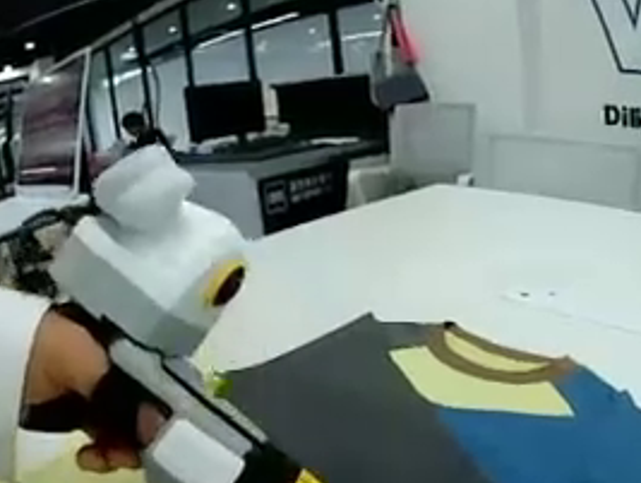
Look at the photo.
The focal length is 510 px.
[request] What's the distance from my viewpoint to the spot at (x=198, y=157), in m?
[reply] 2.694 m, roughly.
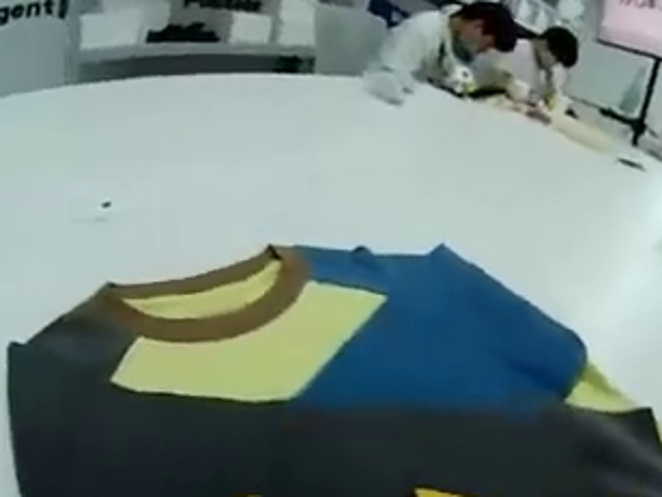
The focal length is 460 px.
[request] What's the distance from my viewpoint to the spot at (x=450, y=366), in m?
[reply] 0.242 m, roughly.
